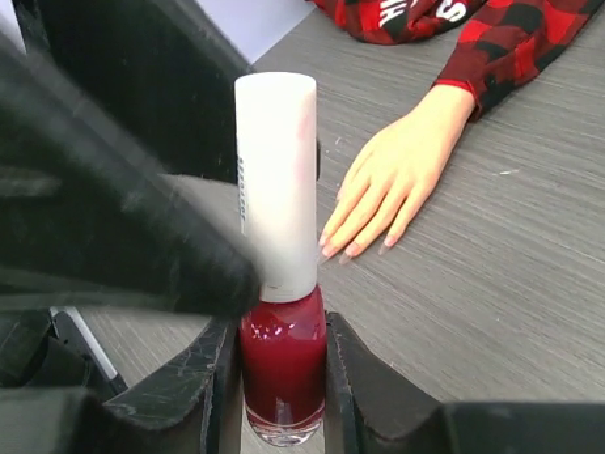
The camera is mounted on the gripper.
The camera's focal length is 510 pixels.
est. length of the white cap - 0.045 m
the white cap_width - 0.014 m
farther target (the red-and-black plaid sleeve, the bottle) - the red-and-black plaid sleeve
